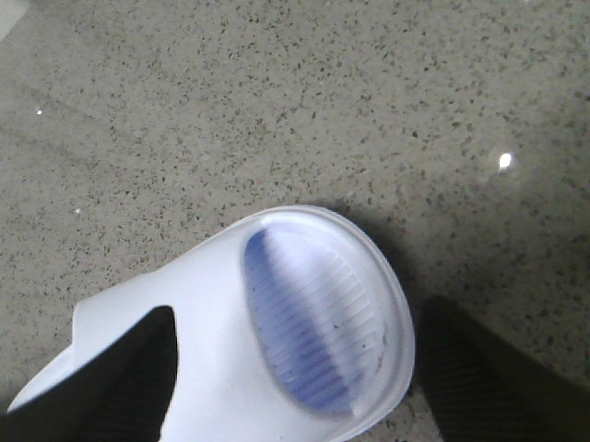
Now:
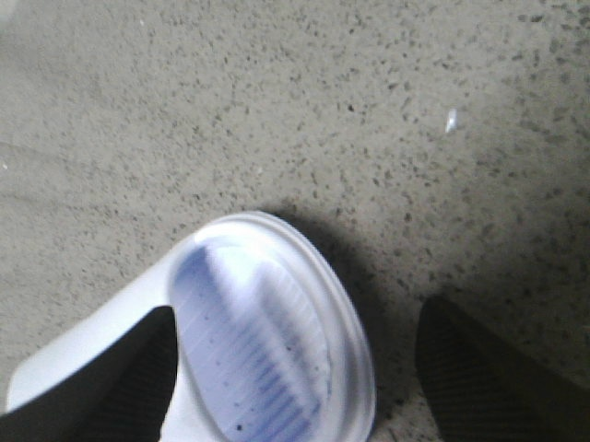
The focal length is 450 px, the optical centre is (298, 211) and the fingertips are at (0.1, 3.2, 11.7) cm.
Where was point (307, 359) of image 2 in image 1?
[353, 337]
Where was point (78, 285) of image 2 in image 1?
[112, 239]
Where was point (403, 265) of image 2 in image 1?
[442, 274]
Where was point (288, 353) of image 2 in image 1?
[334, 329]
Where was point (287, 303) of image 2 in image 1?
[341, 288]
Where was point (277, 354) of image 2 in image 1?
[323, 330]
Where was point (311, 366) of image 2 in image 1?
[357, 343]
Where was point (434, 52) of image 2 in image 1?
[498, 104]
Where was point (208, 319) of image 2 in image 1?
[256, 291]
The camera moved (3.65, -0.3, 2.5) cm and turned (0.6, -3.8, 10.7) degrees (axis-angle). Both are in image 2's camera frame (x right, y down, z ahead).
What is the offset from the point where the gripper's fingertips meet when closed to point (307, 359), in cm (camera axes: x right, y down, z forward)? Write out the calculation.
Same point in image 1: (353, 337)
Lens distortion: small
With the camera's turn undone = (353, 337) rotated by (-0.6, 3.8, -10.7) degrees = (407, 328)
Disparity in x = 407 - 307 = 100 px
Pixels from centre = 407 - 298 = 109 px
Depth = (focal length × move right - pixels from centre × move ahead) / disparity = (450 × 3.65 - 109 × 2.5) / 100 = (1642.5 - 272.5) / 100 = 1370 / 100 = 13.7 cm
Right of the camera = (x - centre x) × depth / focal length = (307 - 298) × 13.7 / 450 = 0.3 cm
Down from the camera = (y - centre y) × depth / focal length = (359 - 211) × 13.7 / 450 = 4.5 cm
From the fingertips = (right, down, depth) - fingertips = (0.3, 4.5, 13.7) - (0.1, 3.2, 11.7) = (0.2, 1.3, 2.0) cm
Is that point where the fingertips would close? no
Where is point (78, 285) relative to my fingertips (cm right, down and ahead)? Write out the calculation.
Same point in image 1: (112, 239)
Lens distortion: small
With the camera's turn undone = (112, 239) rotated by (-0.6, 3.8, -10.7) degrees = (154, 274)
Disparity in x = 154 - 78 = 76 px
Pixels from centre = 154 - 298 = -144 px
Depth = (focal length × move right - pixels from centre × move ahead) / disparity = (450 × 3.65 - (-144) × 2.5) / 76 = (1642.5 - (-360)) / 76 = 2002.5 / 76 = 26.3 cm
Right of the camera ≈ -12.7 cm
Down from the camera ≈ 4.3 cm
From the fingertips = (right, down, depth) - fingertips = (-12.7, 4.3, 26.3) - (0.1, 3.2, 11.7) = (-12.8, 1.1, 14.6) cm
Is that point where the fingertips would close? no
